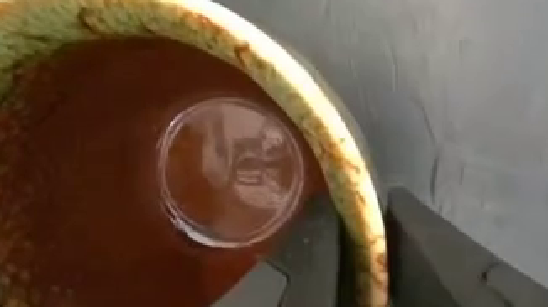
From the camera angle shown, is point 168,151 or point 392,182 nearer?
point 168,151

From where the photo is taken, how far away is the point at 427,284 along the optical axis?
0.251 feet

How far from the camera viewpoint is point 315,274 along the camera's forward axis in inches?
2.79

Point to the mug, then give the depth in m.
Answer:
[362,205], 0.087 m

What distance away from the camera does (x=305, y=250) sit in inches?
3.05

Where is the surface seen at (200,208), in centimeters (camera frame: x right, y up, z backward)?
(-2.5, -1.9, -19.4)

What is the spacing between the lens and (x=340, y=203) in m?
0.092

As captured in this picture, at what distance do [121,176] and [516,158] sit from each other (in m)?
0.147

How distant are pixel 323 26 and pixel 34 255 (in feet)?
0.431

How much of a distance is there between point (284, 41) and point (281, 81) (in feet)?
0.430

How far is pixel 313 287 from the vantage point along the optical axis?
67mm

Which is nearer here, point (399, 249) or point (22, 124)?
point (399, 249)

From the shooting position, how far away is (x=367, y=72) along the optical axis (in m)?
0.213

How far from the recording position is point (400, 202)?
0.319 ft

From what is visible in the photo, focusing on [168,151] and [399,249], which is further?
[168,151]

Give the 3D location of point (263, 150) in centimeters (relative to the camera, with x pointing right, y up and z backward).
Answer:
(-0.3, 0.1, -18.4)

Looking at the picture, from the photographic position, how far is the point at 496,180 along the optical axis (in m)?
0.210

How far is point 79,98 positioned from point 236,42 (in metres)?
0.078
